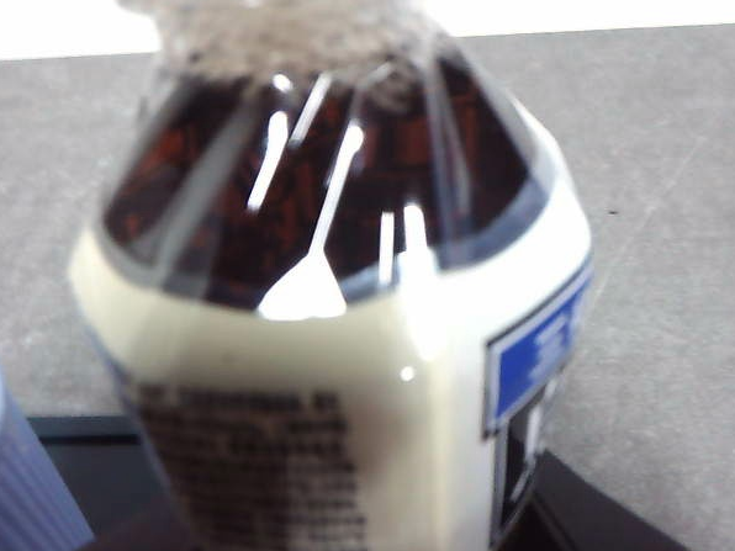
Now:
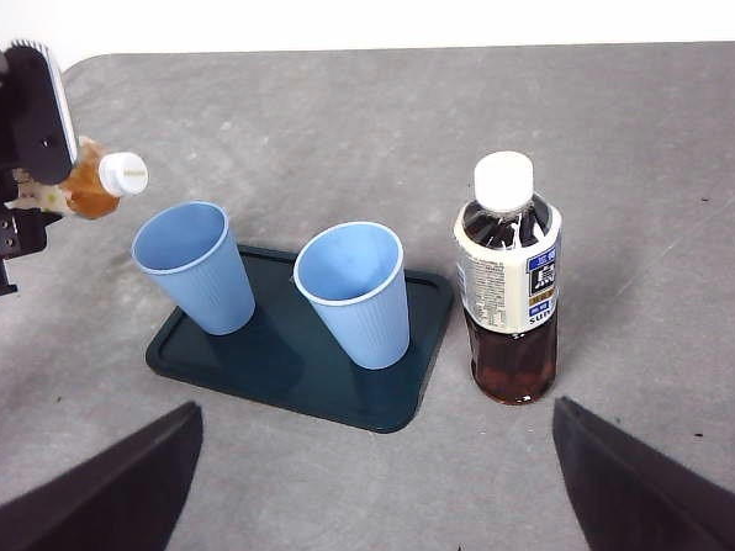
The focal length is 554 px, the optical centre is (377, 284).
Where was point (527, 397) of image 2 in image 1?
out of view
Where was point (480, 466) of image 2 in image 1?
out of view
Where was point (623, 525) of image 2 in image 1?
on the gripper
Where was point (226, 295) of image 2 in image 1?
out of view
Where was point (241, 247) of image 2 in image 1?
out of view
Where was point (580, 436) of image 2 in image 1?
on the gripper
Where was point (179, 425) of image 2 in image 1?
on the gripper
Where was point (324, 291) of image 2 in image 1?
out of view
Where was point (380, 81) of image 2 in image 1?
[77, 94]
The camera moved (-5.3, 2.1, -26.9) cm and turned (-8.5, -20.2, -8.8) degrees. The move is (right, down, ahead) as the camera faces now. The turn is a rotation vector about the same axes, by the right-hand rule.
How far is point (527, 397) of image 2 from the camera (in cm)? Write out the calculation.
Match in image 1: out of view, so can't triangulate
Depth by eye ≈ 42.1 cm
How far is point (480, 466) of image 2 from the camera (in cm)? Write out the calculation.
Match in image 1: out of view, so can't triangulate
Depth by eye ≈ 40.5 cm
